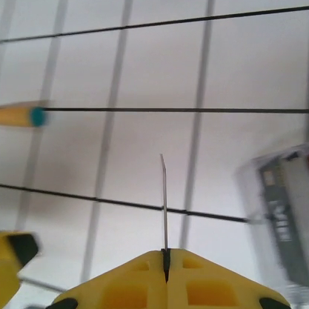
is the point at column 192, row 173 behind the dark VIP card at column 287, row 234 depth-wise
yes

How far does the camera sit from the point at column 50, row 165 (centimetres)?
It's 34.5 cm away.

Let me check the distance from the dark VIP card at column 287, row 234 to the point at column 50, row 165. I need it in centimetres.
That's roughly 26.2 cm.

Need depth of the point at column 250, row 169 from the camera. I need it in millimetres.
About 260 mm from the camera.

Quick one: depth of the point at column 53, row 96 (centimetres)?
The point at column 53, row 96 sits about 36.4 cm away.

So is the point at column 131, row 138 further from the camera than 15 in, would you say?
no

